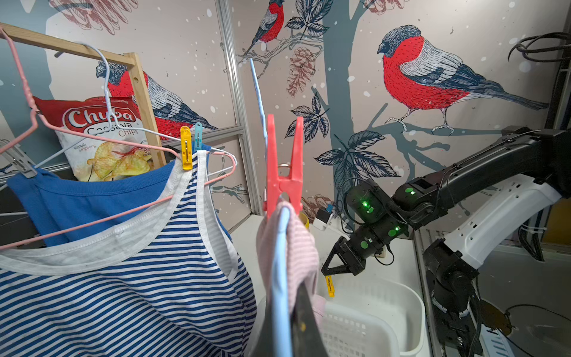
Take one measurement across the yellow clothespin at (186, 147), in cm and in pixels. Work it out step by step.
Real span ≈ 6.0 cm
Endpoints: (185, 125), (187, 169)
Span in pixels = √((187 - 185)² + (169 - 125)²) = 44 px
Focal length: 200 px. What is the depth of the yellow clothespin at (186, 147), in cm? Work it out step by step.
Distance from the camera = focal length · real span / span in pixels = 200 · 6.0 / 44 = 27.3 cm
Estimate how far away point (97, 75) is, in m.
0.515
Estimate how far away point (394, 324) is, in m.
0.457
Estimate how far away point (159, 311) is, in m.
0.303
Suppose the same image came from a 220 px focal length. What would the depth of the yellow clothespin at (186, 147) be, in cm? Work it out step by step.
Distance from the camera = focal length · real span / span in pixels = 220 · 6.0 / 44 = 30.0 cm
